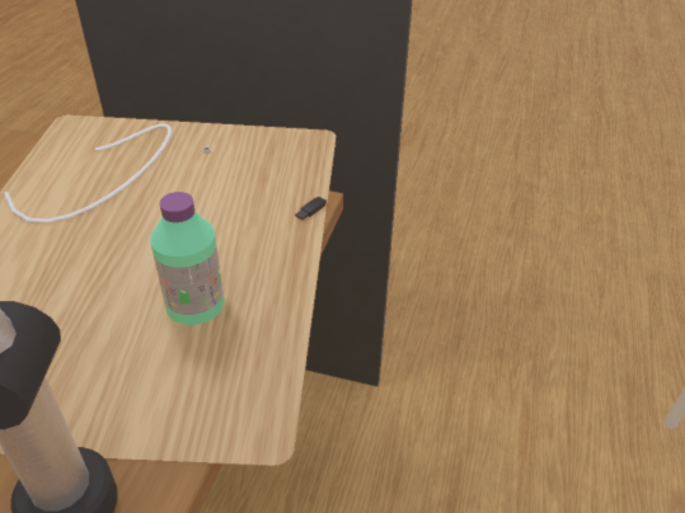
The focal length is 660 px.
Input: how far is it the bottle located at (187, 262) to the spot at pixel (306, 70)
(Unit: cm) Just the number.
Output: 59.2
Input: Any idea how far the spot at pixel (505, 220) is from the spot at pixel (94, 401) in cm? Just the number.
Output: 170.7
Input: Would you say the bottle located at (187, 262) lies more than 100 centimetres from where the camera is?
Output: Nope.
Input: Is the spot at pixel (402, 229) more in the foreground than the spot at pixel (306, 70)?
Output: Nope.
